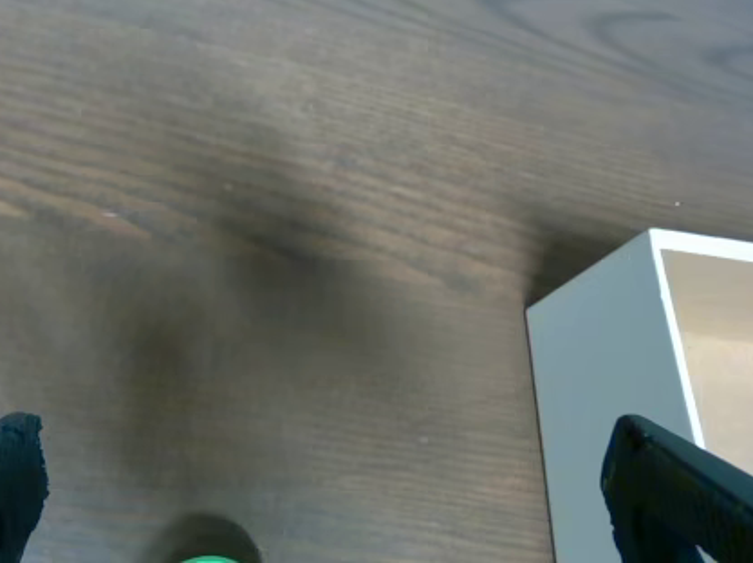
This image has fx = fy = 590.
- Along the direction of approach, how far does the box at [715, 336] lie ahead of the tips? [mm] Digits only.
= 215
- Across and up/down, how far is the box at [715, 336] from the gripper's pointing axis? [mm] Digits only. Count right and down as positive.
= [236, 131]
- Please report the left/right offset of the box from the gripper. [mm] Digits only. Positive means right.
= 236
